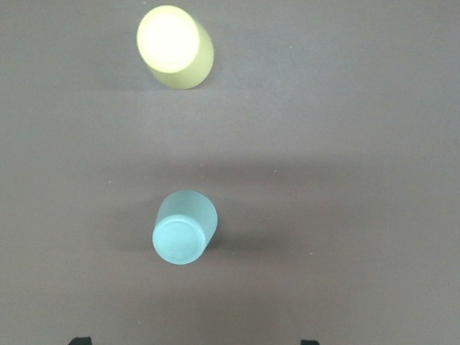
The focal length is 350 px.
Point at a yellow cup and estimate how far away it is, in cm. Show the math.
Location: (175, 45)
Opposite edges: (151, 70), (197, 24)
Apparent size = √((197 - 151)² + (70 - 24)²) = 65 px
Actual size ≈ 5.9 cm
Depth = focal length · actual size / apparent size = 350 · 5.9 / 65 = 31.8 cm
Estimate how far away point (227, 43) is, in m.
0.391
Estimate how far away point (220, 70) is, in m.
0.399
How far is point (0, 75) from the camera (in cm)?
40.7
